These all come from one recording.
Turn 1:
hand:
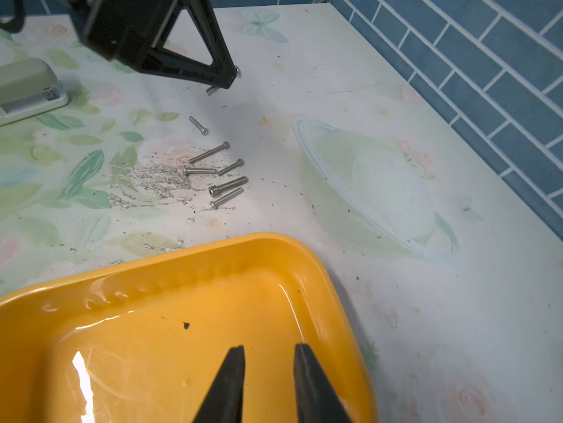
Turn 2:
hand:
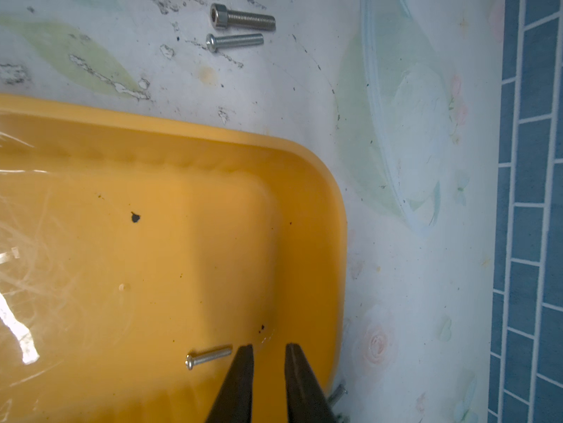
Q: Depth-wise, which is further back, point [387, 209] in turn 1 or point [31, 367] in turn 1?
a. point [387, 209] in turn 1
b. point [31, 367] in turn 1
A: a
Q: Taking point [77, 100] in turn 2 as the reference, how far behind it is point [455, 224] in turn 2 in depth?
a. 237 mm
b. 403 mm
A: a
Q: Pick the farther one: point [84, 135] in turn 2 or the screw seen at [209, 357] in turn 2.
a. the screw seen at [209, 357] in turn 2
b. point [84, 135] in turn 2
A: a
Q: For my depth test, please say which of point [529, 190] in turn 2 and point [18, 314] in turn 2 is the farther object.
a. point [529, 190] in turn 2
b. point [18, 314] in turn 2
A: a
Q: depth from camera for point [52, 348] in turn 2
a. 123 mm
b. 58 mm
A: a
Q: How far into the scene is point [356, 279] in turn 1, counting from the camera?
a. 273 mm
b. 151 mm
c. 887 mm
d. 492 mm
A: a
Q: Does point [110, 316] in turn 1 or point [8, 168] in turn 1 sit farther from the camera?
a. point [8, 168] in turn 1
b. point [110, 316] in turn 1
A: a
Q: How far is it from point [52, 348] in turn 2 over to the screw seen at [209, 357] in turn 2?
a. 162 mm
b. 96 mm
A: b
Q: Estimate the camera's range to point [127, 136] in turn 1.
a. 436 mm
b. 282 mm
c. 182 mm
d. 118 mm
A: b
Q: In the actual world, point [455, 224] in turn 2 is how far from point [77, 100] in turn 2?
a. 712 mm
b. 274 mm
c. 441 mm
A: c
